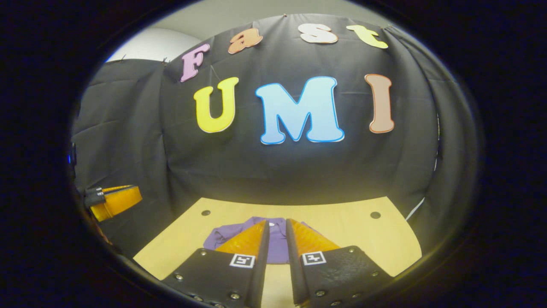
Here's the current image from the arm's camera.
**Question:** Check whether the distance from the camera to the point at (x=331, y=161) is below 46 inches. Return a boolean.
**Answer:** true

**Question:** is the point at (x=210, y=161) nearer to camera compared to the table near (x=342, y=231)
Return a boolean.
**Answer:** false

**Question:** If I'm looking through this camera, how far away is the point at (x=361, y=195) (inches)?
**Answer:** 24.3

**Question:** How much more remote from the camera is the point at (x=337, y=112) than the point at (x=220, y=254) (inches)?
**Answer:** 17.4

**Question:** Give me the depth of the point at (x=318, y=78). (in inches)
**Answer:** 19.1

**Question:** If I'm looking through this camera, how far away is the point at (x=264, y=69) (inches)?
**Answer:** 21.6

